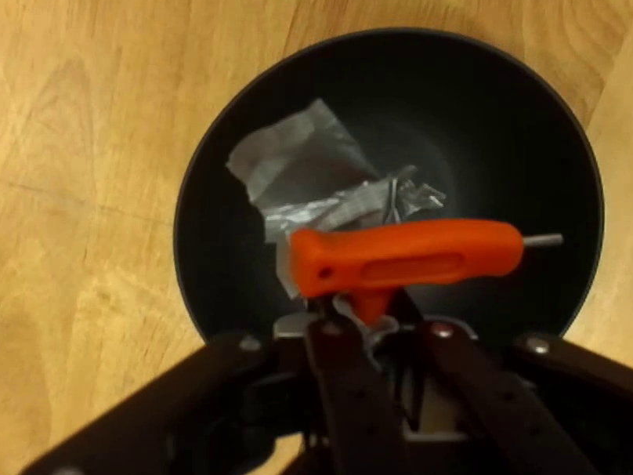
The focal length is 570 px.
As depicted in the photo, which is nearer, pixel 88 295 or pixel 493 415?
pixel 493 415

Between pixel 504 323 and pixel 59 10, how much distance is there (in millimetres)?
261

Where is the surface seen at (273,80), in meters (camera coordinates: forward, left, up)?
(0.230, 0.017, 0.063)

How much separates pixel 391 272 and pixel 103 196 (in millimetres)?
199

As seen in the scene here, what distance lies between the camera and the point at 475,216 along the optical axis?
301 mm

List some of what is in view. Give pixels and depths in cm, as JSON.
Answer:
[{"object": "black bowl", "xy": [490, 134], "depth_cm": 27.5}]

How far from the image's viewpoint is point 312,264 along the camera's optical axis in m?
0.14

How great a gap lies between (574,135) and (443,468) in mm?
180

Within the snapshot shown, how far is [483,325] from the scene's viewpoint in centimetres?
29.2

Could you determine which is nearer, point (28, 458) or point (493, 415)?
point (493, 415)

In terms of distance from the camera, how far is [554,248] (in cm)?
27.1

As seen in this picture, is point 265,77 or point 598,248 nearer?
point 265,77

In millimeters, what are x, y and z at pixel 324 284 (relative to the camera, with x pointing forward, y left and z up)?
(142, -2, -12)

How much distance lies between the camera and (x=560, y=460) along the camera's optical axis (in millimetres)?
85

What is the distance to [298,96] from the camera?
0.825 ft

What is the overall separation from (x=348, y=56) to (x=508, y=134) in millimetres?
83

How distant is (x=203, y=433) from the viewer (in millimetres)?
100

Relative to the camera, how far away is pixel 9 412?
0.33 m
